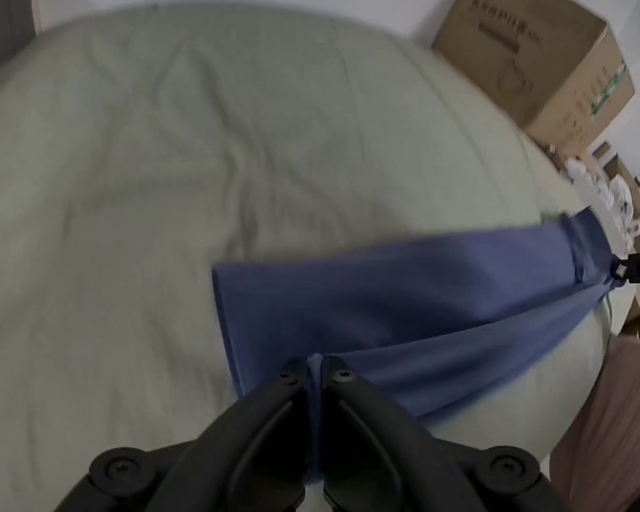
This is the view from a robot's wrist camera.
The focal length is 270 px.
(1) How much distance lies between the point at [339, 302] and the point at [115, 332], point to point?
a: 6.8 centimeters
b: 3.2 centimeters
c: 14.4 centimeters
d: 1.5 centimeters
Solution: c
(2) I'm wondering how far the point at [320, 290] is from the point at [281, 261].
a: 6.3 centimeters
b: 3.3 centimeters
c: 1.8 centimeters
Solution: b
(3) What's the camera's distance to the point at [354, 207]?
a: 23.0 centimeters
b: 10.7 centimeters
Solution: a
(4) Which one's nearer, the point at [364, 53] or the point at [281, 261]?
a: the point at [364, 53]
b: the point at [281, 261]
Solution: b
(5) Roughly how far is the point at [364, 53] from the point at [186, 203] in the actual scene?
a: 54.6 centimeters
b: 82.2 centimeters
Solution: a
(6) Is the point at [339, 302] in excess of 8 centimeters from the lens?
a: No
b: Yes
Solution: b
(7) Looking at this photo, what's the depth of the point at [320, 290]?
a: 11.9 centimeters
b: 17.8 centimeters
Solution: b
